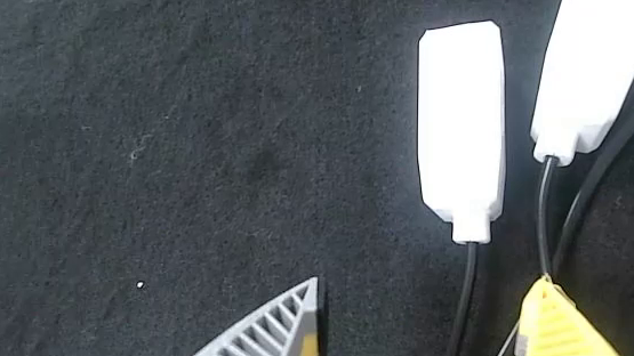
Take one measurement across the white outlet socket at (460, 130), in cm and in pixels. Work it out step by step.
True span: about 5.8 cm
Edge pixels: (459, 24), (462, 243)
Apparent span = sqrt((462 - 459)^2 + (243 - 24)^2) = 219 px
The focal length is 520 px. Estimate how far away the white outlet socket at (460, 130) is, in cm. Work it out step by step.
Distance from the camera = focal length * true span / apparent span = 520 * 5.8 / 219 = 13.8 cm
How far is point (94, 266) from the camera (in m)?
0.195
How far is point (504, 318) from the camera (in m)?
0.145
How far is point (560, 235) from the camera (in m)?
0.146
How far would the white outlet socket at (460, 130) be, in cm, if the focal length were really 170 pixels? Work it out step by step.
Distance from the camera = focal length * true span / apparent span = 170 * 5.8 / 219 = 4.5 cm
